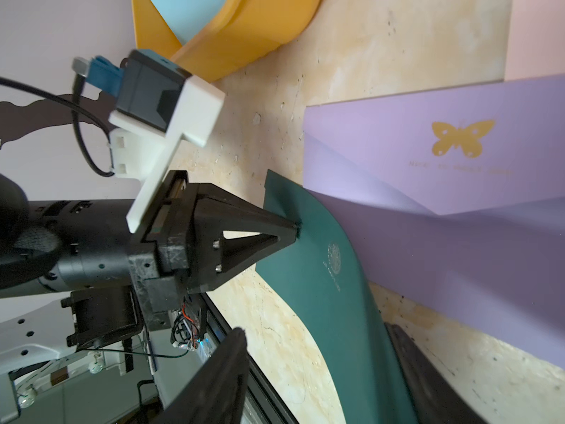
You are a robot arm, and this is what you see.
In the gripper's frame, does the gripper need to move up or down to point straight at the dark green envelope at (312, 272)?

For pointing at the dark green envelope at (312, 272), the required vertical shift in the gripper's frame is down.

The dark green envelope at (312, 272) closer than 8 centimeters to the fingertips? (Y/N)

N

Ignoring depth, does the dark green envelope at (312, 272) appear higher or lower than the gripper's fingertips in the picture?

The dark green envelope at (312, 272) is higher in the picture.

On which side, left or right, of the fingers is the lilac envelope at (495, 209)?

In this image, the lilac envelope at (495, 209) sits on the gripper's right.

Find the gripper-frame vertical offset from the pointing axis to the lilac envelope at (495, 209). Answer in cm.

The gripper's vertical error to the lilac envelope at (495, 209), expressed in its own frame, is 3.5 centimeters up.

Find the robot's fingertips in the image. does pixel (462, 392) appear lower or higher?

Pixel (462, 392) is lower in the image.

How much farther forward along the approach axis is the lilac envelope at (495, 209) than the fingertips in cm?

The gripper's remaining advance to be level with the lilac envelope at (495, 209) is 3.7 centimeters.

